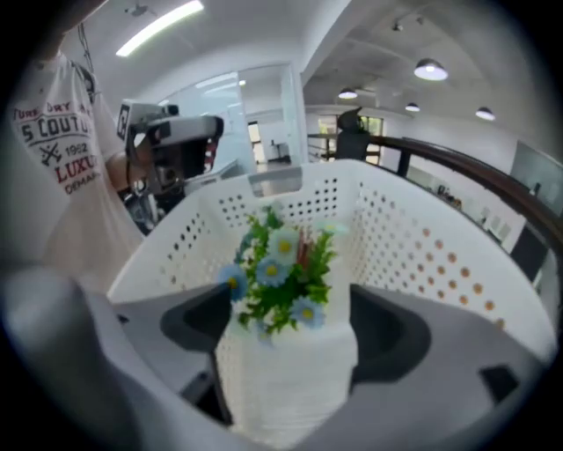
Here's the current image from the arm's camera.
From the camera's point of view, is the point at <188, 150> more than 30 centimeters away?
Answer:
nope
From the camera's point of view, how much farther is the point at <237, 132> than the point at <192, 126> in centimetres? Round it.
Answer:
205 centimeters
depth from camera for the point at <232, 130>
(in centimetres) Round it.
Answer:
212 centimeters
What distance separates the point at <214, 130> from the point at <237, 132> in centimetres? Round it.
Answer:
271 centimeters
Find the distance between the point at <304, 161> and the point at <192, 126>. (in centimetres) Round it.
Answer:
269 centimeters
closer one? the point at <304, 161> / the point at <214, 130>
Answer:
the point at <214, 130>
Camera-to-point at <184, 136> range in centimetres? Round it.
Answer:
11 centimeters
